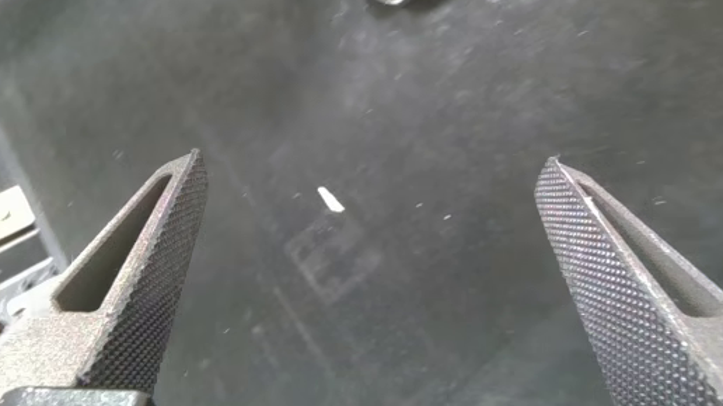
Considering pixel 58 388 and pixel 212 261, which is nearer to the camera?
pixel 58 388

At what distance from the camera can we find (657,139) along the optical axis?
250 millimetres

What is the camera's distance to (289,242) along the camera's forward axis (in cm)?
29.7

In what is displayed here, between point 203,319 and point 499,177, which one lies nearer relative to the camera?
point 499,177

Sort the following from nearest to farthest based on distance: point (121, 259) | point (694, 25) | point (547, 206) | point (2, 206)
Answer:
point (121, 259), point (547, 206), point (694, 25), point (2, 206)

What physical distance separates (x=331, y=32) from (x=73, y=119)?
24.3cm

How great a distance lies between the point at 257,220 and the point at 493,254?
0.154 meters

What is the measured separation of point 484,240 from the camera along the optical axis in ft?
0.861

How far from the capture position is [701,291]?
92 mm

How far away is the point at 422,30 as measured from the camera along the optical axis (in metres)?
0.307

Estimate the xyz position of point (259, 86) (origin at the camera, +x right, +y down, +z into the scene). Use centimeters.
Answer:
(-7.6, -8.7, 33.5)

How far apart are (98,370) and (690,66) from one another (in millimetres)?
305

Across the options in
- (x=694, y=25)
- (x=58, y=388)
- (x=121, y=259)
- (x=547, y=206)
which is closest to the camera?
(x=58, y=388)

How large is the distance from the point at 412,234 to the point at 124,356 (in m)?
0.208

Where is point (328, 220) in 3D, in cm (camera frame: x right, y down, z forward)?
(-2.1, 1.1, 29.3)

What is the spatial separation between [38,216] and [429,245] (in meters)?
0.331

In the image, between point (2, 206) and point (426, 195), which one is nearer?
point (426, 195)

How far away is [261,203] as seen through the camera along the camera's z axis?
1.016 ft

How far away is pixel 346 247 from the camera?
11.23 inches

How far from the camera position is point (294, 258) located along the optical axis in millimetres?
293

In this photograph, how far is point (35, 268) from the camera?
0.412 metres

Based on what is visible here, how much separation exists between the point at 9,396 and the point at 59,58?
447mm

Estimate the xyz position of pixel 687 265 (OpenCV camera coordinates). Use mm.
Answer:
(67, 13, 96)
